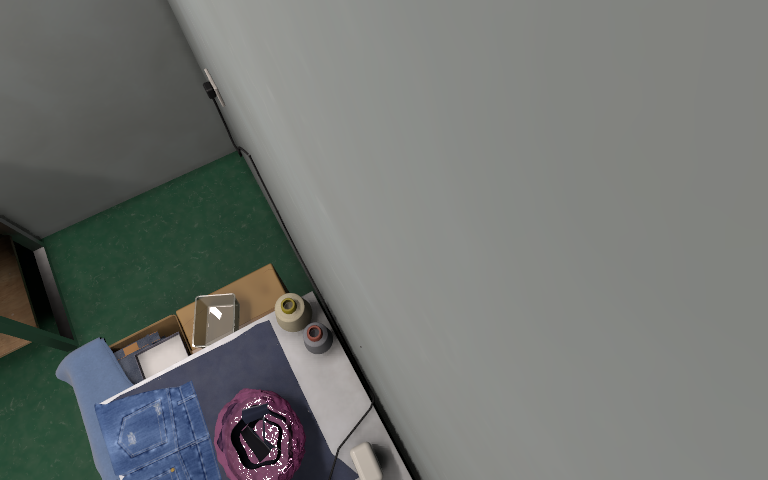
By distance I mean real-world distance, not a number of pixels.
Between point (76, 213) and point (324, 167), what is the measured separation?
2.54 m

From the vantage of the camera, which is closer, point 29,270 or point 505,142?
point 505,142

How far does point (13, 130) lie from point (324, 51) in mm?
2194

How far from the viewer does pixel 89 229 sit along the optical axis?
2.47 metres

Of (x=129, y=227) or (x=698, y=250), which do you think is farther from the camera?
(x=129, y=227)

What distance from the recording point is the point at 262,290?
180.2cm

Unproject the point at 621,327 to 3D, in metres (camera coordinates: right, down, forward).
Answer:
(0.049, 0.018, 0.101)

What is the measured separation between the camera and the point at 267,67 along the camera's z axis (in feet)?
1.21

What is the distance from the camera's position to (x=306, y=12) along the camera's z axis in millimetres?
203

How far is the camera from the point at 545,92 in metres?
0.09

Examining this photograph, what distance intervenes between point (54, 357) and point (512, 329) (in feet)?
8.60

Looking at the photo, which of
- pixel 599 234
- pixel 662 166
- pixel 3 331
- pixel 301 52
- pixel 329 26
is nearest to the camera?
pixel 662 166

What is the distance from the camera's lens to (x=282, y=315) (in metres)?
1.43

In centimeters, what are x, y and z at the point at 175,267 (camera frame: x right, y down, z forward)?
(-101.2, 13.3, 239.3)

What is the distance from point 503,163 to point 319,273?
105.0cm

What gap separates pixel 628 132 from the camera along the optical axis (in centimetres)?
7.4

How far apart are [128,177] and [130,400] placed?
133.9 centimetres

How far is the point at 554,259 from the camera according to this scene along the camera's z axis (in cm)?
11.3

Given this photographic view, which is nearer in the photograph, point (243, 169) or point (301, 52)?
point (301, 52)

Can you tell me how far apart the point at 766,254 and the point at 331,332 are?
1.48m

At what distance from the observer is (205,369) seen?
4.819ft

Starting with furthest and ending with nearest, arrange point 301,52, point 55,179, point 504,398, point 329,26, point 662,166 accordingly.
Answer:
1. point 55,179
2. point 301,52
3. point 504,398
4. point 329,26
5. point 662,166

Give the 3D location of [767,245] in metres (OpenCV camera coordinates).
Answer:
(0.048, 0.001, 0.062)
